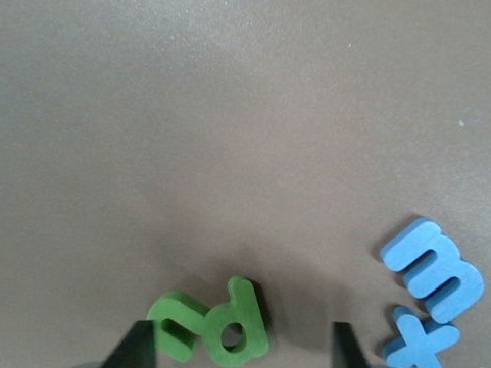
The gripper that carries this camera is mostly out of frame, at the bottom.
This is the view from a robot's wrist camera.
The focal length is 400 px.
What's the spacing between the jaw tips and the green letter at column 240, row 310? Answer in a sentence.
The separation between the fingertips and the green letter at column 240, row 310 measures 2.4 cm.
